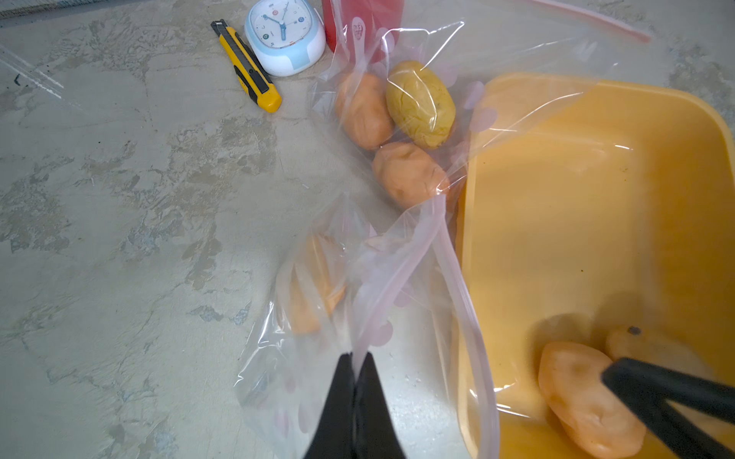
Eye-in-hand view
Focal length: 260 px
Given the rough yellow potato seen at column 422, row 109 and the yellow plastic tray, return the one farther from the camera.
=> The yellow plastic tray is further.
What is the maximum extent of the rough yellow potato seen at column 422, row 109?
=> 8.7 cm or so.
